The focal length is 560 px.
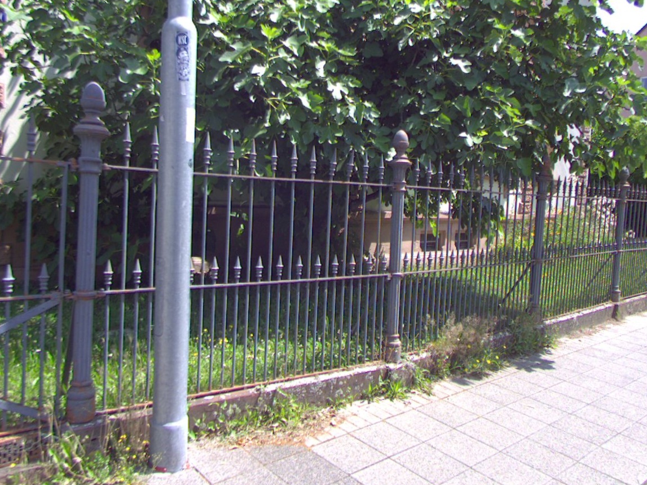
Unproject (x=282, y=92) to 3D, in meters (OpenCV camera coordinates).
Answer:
(-0.29, -1.04, 3.99)

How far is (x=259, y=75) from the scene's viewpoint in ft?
12.5

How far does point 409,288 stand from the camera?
6.09 metres

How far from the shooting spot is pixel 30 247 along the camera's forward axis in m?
2.38

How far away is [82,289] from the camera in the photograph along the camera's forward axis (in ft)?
18.1

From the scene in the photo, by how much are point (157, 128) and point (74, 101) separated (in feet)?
8.99

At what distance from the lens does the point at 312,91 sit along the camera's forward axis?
13.8ft

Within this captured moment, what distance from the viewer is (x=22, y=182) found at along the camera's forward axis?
5689 mm

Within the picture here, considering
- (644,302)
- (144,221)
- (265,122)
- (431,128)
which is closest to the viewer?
(265,122)

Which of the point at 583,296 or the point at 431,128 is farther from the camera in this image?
the point at 583,296

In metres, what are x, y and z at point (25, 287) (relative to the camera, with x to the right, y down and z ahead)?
(-3.00, 0.44, 5.53)

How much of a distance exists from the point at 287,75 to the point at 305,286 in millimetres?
2936

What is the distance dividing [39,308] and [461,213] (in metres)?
5.24

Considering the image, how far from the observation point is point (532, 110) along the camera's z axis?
5.02 metres

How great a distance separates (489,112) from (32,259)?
11.8ft

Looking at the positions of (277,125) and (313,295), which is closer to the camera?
(277,125)

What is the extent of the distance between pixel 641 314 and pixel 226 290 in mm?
4937

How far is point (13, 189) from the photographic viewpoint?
565 cm

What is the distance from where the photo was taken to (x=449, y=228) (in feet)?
31.9

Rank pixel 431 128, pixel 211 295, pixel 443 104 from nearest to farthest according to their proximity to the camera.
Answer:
1. pixel 443 104
2. pixel 431 128
3. pixel 211 295

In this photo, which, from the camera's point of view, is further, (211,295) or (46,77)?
(211,295)

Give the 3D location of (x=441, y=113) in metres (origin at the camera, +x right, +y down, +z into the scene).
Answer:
(0.94, -0.99, 4.46)

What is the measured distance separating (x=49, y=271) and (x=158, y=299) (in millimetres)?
2784
